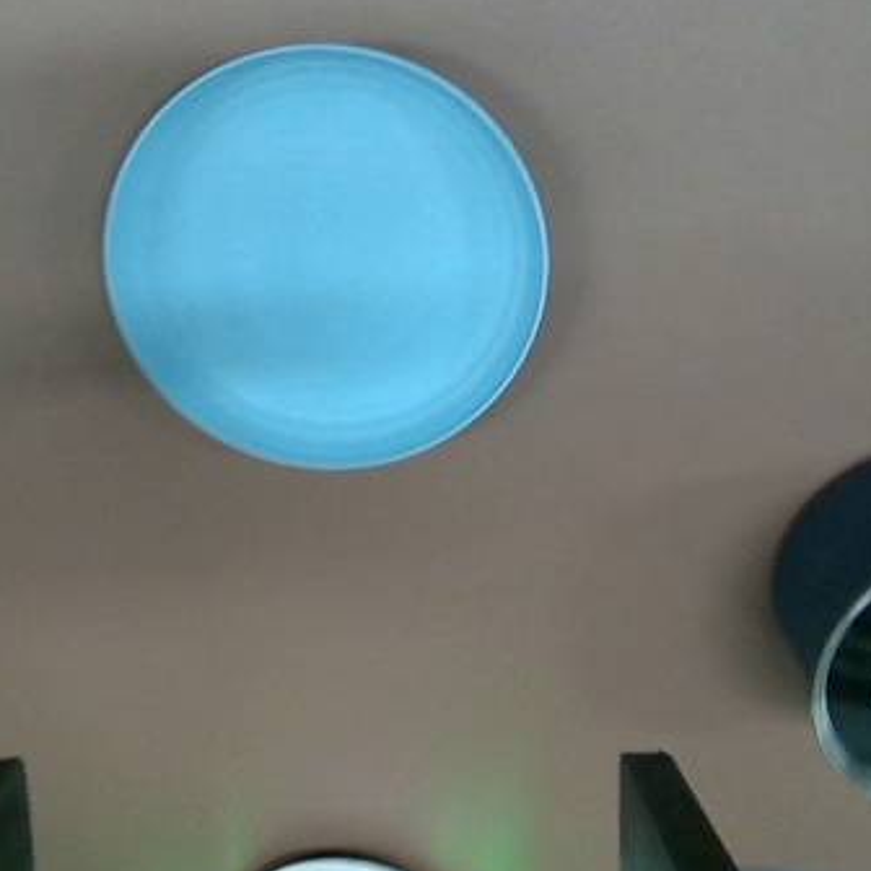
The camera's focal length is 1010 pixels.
<question>Teleop here, how wide is the light blue plate at pixel (x=327, y=250) so I can set the jaws in mm?</question>
<answer>201 millimetres</answer>
<question>please estimate depth for the light blue plate at pixel (x=327, y=250)
(in mm)</question>
<answer>467 millimetres</answer>
